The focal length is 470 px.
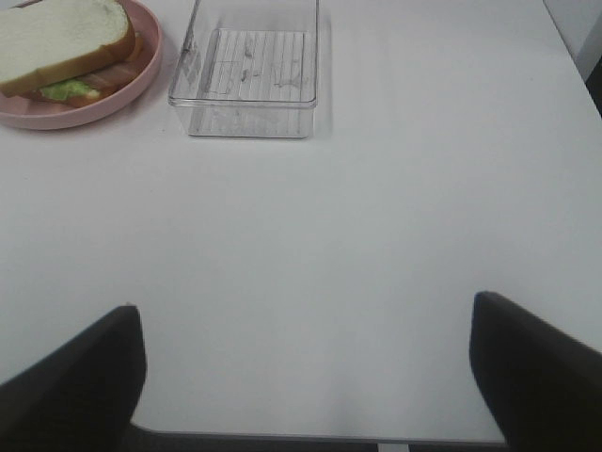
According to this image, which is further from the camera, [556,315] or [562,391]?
[556,315]

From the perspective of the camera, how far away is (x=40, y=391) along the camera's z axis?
3.13 inches

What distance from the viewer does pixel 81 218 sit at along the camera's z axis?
15.67 inches

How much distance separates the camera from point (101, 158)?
1.434ft

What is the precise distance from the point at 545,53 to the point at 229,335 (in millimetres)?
454

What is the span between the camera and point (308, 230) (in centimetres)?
39.0

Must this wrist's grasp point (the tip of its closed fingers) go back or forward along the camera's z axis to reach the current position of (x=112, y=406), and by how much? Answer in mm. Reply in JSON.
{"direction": "back", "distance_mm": 19}

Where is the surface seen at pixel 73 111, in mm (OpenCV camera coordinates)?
(-208, -89, 434)

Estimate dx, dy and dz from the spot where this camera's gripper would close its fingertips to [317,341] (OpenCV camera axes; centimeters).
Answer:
(1.1, 6.3, 21.5)

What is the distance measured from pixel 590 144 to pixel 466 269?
0.637 feet

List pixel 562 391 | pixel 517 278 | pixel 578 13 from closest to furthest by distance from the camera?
pixel 562 391
pixel 517 278
pixel 578 13

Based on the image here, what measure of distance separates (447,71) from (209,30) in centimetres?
27.0

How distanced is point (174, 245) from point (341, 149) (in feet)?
0.577

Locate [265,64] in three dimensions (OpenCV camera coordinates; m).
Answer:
(-0.039, -0.158, 0.516)

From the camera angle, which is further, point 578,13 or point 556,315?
point 578,13

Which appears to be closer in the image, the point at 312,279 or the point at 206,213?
the point at 312,279

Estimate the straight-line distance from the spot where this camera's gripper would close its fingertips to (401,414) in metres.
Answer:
0.223

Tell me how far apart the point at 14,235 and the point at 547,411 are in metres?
0.411

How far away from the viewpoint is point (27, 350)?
1.094ft

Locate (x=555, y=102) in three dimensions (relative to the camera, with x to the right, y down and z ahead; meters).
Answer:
(0.256, -0.108, 0.478)

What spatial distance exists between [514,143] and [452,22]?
0.195 meters

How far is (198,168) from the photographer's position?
1.410ft

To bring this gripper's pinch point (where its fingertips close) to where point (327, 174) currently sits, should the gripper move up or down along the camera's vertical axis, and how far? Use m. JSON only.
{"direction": "up", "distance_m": 0.063}

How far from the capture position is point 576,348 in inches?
3.51

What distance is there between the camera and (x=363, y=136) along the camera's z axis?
1.484 feet

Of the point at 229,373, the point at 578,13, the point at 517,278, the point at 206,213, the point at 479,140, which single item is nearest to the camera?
the point at 229,373

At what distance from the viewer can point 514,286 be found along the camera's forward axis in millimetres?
359
